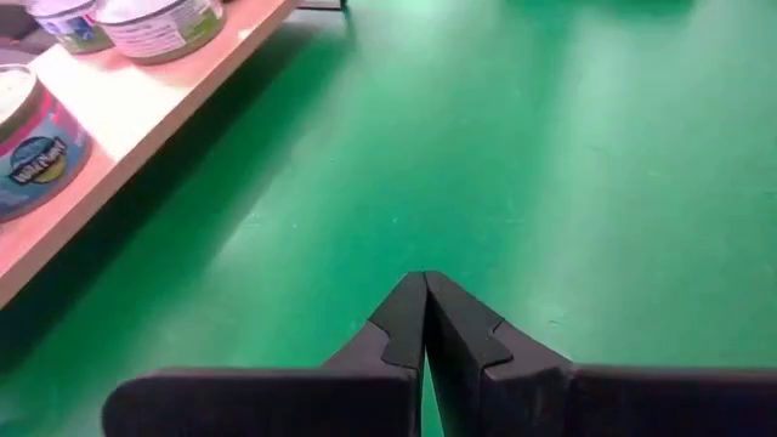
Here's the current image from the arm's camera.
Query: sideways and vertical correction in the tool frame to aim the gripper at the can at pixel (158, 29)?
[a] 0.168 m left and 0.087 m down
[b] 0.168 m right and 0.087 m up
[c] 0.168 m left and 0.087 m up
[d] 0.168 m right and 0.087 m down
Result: c
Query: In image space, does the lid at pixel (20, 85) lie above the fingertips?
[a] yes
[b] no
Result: a
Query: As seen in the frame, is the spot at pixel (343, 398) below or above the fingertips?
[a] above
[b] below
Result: b
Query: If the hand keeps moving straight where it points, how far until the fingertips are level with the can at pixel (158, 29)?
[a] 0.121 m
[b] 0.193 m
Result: b
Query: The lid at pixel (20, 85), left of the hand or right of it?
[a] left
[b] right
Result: a
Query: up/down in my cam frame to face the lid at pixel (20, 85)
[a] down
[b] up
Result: b
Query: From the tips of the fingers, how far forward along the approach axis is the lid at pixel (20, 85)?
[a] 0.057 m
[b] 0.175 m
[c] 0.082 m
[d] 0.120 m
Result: d
